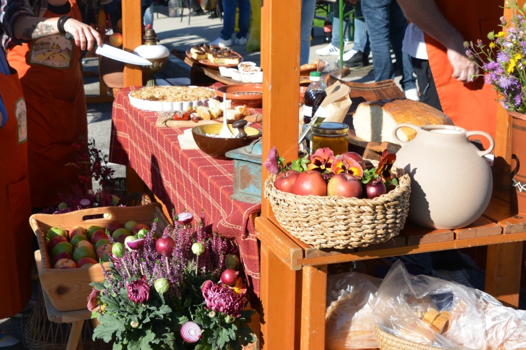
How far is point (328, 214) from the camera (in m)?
1.788
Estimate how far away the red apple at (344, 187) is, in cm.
179.9
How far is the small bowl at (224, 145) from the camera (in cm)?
251.4
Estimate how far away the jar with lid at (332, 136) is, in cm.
220.3
